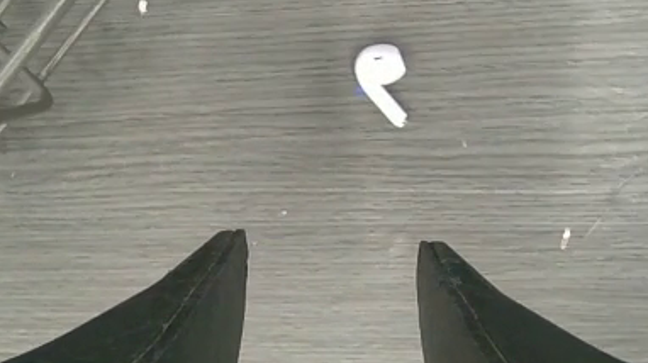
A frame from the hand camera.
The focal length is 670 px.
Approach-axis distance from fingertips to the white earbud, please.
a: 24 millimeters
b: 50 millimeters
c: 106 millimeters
c
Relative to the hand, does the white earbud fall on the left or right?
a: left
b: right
b
